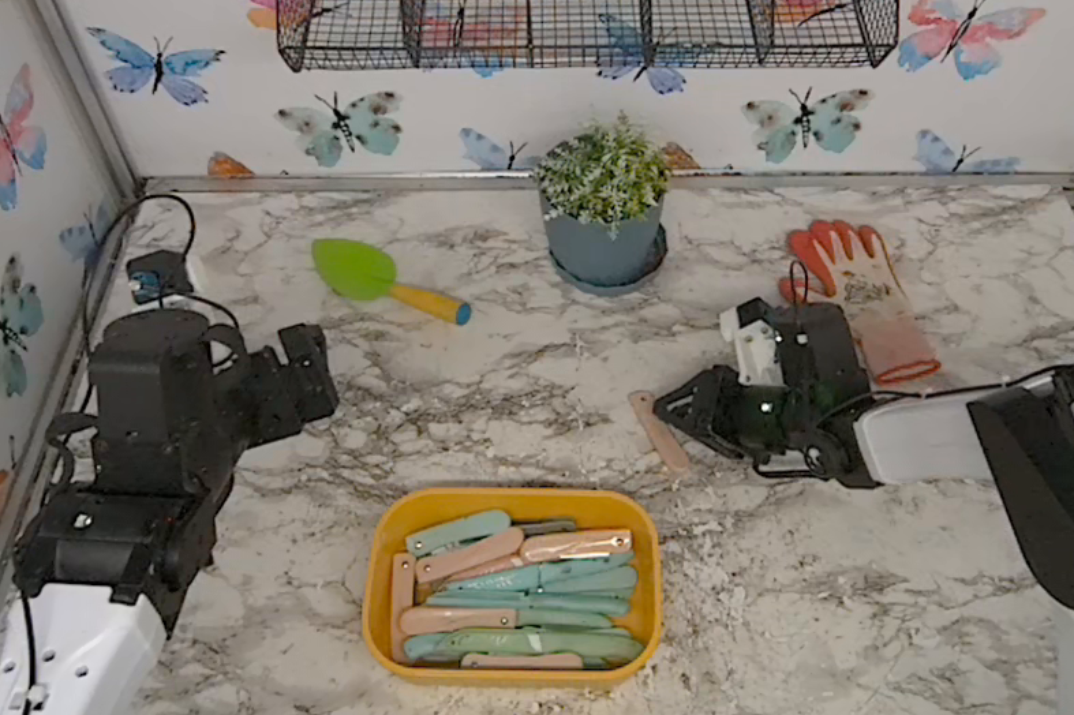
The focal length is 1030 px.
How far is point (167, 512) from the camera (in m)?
0.539
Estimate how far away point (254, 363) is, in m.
0.681
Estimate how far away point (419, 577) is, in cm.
90.4
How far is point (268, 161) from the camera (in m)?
1.263
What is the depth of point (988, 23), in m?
1.117
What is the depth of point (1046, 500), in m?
0.554
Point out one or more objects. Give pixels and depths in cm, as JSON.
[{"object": "potted green plant", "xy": [603, 186], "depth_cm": 101.0}, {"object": "green yellow toy trowel", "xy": [360, 269], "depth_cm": 116.1}]
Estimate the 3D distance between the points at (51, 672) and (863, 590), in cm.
67.7
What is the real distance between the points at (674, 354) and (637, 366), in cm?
4.4
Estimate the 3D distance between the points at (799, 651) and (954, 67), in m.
0.668
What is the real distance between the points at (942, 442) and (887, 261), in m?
0.484
